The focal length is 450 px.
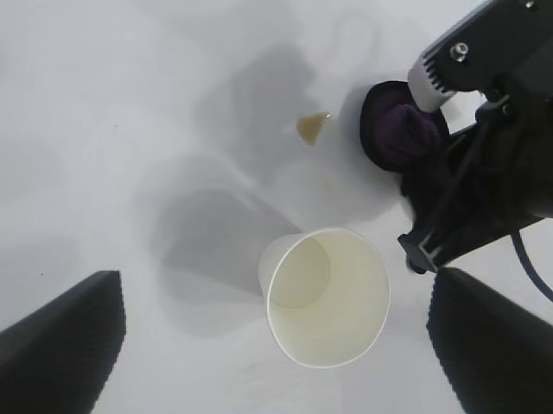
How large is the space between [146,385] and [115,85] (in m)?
0.188

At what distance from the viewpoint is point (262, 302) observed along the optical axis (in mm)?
300

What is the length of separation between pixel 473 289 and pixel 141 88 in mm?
227

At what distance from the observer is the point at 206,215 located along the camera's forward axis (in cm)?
28.7

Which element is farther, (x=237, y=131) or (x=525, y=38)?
(x=237, y=131)

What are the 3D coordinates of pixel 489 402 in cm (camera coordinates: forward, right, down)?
(9.5, 4.5, 4.4)

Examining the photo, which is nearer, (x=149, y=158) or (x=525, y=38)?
(x=525, y=38)

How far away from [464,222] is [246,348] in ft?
0.536

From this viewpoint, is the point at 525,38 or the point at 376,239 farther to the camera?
the point at 376,239

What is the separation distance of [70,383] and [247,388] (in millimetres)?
227

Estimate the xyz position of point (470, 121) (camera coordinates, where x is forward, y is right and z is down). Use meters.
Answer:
(0.318, 0.136, -0.054)

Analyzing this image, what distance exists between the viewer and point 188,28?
0.272m

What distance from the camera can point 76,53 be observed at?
0.845 feet

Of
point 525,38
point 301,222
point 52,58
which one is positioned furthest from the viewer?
point 301,222

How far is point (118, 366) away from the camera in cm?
27.9

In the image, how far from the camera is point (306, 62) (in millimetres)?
292

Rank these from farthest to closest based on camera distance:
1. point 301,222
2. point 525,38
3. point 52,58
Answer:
point 301,222, point 52,58, point 525,38

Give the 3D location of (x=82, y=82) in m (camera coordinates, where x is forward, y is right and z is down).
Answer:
(0.260, -0.115, -0.067)

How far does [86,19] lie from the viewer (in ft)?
0.842

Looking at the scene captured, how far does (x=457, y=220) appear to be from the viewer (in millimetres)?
231

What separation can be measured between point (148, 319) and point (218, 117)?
0.136m

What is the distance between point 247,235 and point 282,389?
0.363 ft

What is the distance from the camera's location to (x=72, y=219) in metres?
0.268
